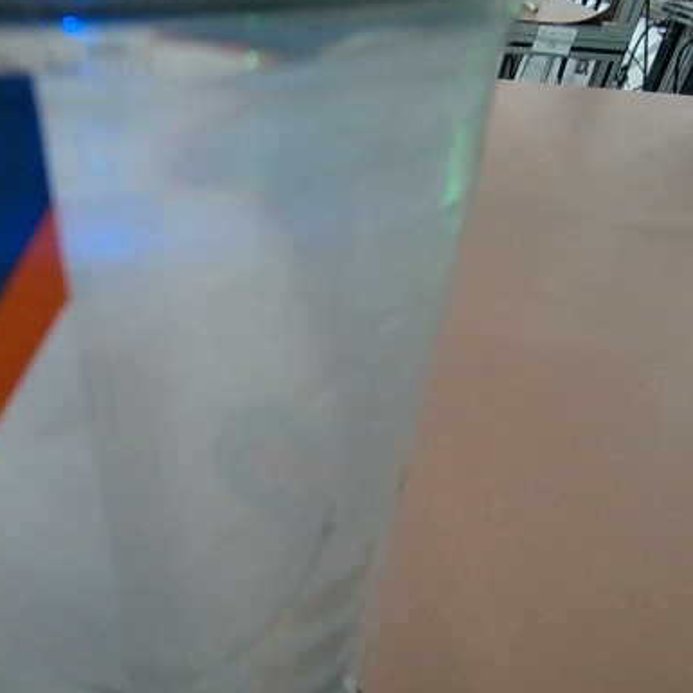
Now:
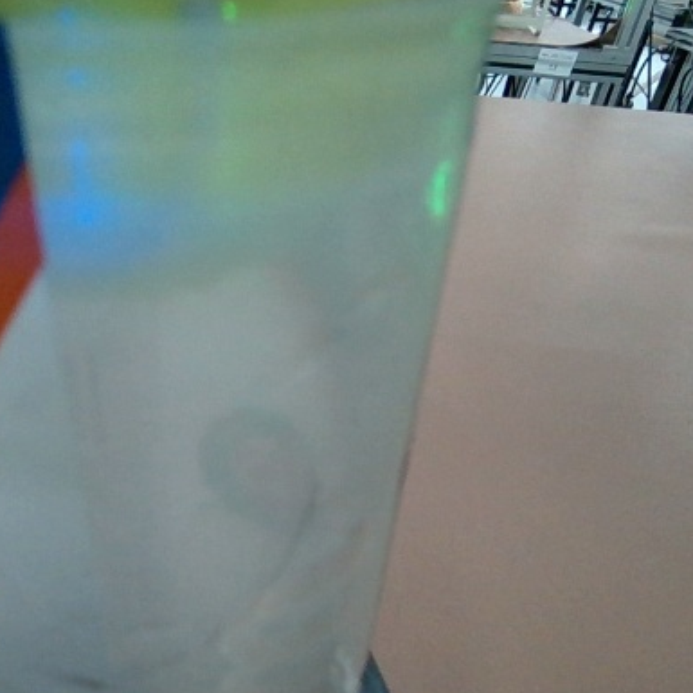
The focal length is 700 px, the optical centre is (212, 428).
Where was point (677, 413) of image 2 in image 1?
[685, 410]
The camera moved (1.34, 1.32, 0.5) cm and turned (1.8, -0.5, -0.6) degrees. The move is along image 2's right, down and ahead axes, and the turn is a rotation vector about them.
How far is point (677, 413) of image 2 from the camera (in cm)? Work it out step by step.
Match in image 1: (685, 410)
Lens distortion: small
Corrected for the turn = (685, 410) rotated by (-1.8, 0.5, 0.6) degrees = (694, 437)
Shift in y = 437 - 413 = 24 px
Pixels from centre = 437 - 428 = 9 px
Depth = (focal length * move down - pixels from centre * move ahead) / shift = (700 * 1.32 - 9 * 0.5) / 24 = (924 - 4.5) / 24 = 919.5 / 24 = 38.3 cm
